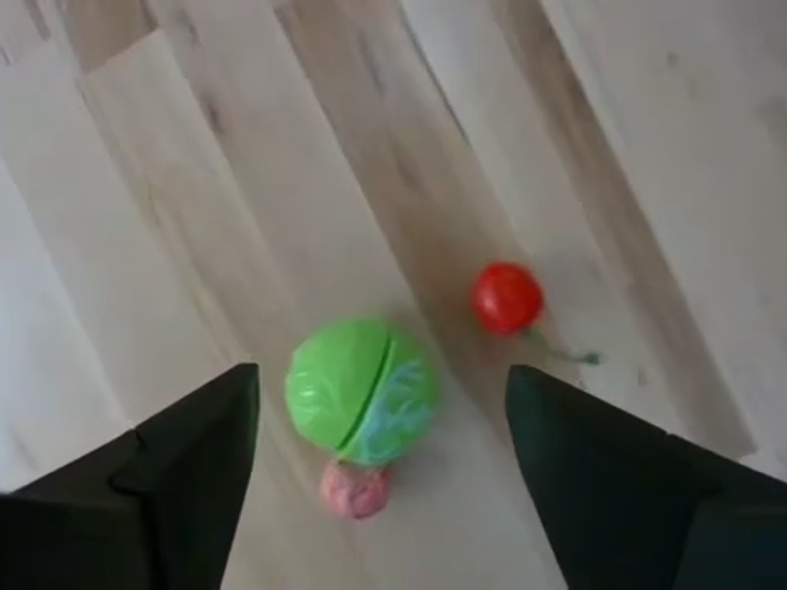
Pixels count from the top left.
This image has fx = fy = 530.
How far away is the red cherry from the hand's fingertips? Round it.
Approximately 8 centimeters.
